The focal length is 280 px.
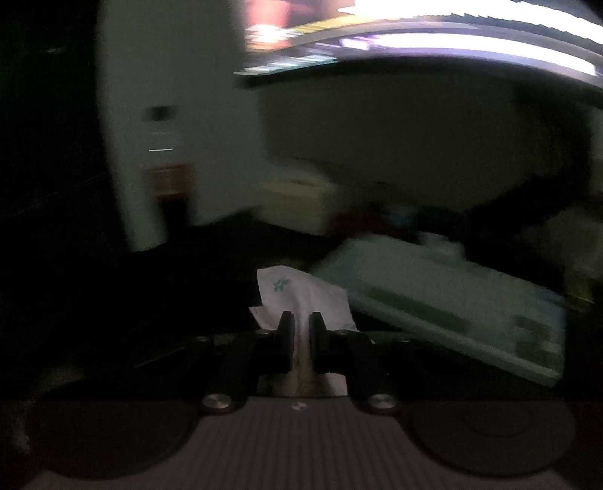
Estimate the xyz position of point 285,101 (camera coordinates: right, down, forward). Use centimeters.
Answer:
(-2.4, -35.1, 61.0)

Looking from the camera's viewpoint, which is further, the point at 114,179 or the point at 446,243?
the point at 114,179

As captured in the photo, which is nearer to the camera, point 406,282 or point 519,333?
point 519,333

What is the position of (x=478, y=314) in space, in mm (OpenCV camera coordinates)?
(191, 67, 248)

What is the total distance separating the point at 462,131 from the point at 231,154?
1.988 feet

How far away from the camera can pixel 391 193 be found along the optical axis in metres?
0.529

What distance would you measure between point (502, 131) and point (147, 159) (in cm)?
53.4

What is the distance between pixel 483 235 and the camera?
0.397 metres

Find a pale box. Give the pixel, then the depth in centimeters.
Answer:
(297, 199), 46.0 centimeters

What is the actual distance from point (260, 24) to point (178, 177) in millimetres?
224

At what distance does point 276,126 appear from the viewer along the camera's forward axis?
25.84 inches

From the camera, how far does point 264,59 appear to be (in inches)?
11.24

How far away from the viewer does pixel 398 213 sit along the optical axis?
42.7 cm

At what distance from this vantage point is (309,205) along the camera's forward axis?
1.483 feet

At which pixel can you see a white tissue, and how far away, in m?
[297, 294], 0.160 m

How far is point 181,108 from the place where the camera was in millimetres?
823

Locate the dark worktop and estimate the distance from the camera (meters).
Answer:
(196, 264), 0.397 meters

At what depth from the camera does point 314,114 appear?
57.6 cm

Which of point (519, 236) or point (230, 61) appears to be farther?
point (230, 61)

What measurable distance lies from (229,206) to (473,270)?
2.345ft
